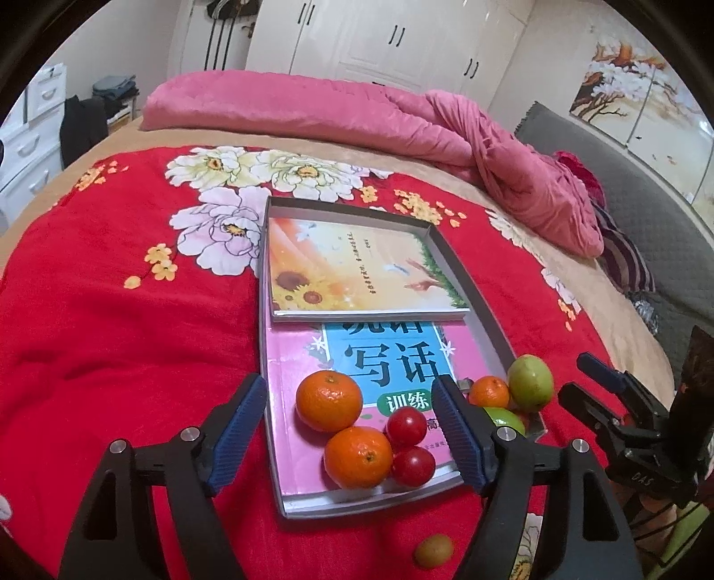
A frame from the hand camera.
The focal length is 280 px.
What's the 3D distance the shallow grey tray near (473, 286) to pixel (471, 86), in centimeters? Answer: about 287.9 cm
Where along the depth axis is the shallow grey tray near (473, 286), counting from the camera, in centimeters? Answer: about 29.0 cm
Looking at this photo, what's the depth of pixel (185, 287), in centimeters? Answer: about 19.8 cm
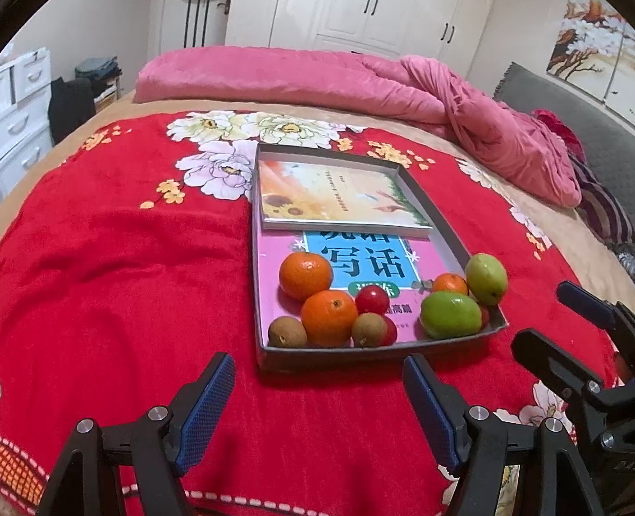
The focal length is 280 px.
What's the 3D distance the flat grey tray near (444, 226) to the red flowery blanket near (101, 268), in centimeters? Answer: about 37.8 cm
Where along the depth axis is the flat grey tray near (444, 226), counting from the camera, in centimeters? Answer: about 31.7 cm
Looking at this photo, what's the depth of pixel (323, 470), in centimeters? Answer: about 13.7 cm
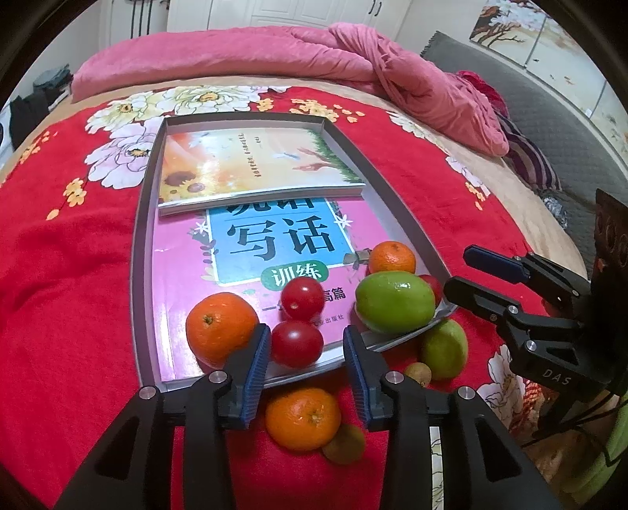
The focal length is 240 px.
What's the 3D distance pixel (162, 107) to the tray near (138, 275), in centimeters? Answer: about 31.7 cm
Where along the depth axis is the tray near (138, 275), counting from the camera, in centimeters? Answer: about 12.0 cm
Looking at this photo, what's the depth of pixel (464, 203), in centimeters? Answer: about 30.4 cm
